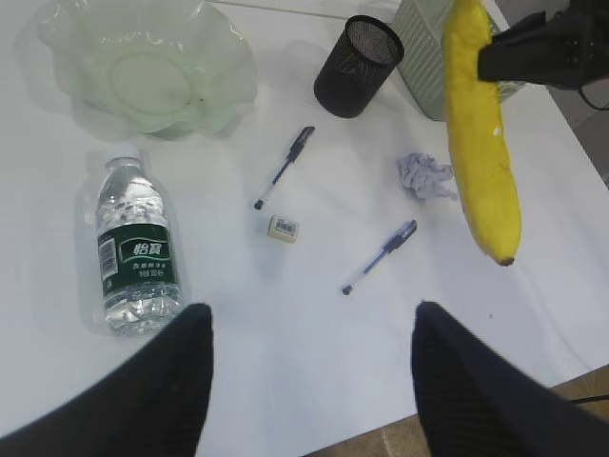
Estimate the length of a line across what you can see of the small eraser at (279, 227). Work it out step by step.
Physical size ≈ 3.3 cm
Opposite edges: (269, 224), (298, 234)
Apparent size = sqrt((298 - 269)^2 + (234 - 224)^2) = 31 px
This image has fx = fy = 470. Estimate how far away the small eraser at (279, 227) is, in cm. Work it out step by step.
Depth = focal length * physical size / apparent size = 470 * 3.3 / 31 = 50.0 cm
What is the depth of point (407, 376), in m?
0.50
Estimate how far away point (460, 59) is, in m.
0.32
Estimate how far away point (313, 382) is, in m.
0.45
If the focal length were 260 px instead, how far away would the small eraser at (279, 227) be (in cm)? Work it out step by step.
Depth = focal length * physical size / apparent size = 260 * 3.3 / 31 = 27.7 cm
